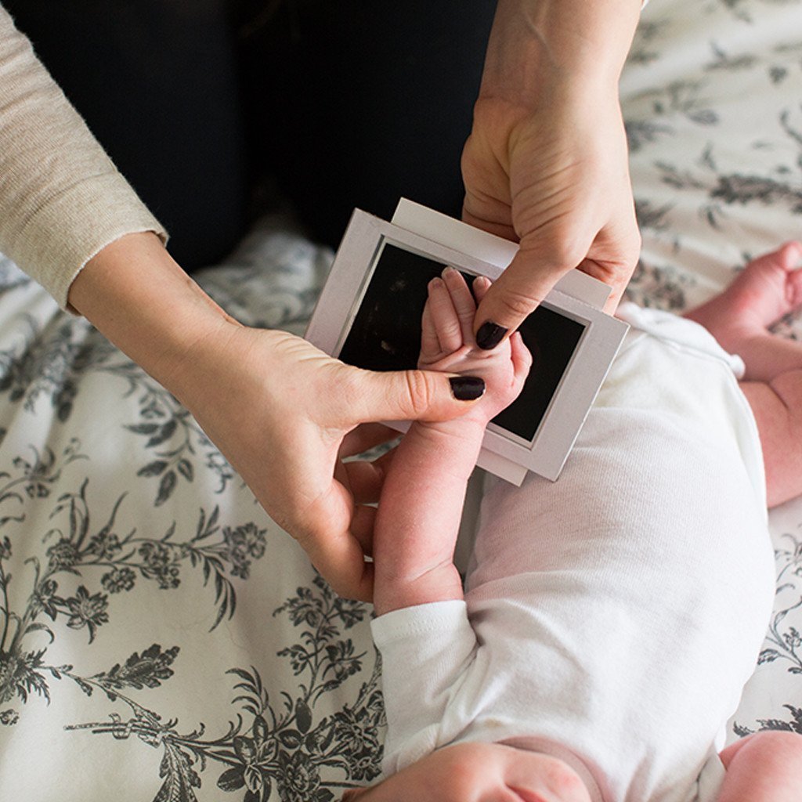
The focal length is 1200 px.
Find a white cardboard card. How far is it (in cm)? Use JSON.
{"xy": [393, 328], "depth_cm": 50.7}
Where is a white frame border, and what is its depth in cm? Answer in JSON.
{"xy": [558, 301], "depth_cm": 49.5}
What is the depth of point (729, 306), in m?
0.62
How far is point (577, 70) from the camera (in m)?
0.45
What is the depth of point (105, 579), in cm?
50.6
